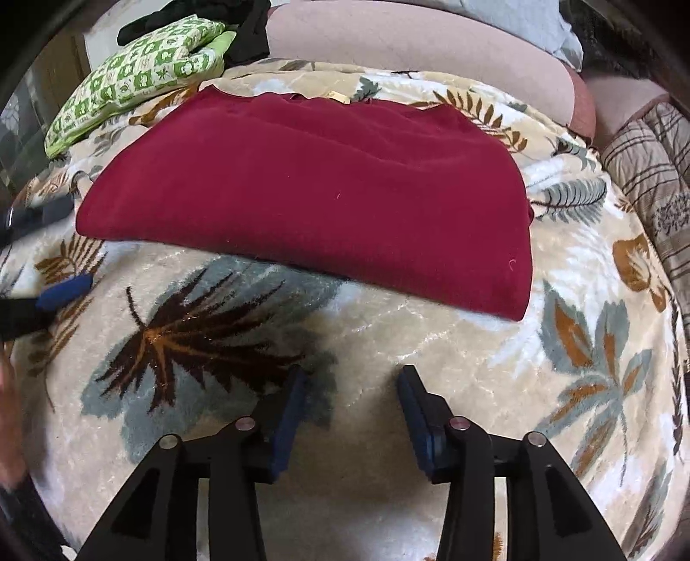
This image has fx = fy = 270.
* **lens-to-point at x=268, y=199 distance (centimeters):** 14
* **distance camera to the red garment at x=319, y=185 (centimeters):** 14
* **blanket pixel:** x=367, y=345
